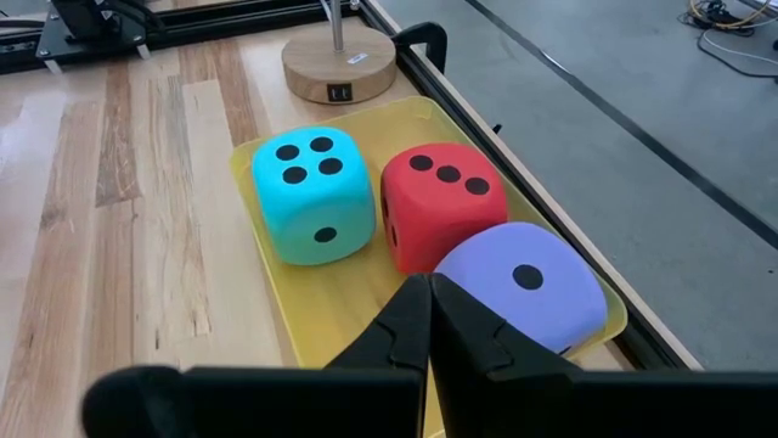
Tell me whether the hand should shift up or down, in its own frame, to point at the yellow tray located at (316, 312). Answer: Down.
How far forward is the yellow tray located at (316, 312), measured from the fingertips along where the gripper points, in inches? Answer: Around 6.3 in.
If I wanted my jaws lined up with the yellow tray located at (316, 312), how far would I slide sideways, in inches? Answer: Left: 2.6 in.
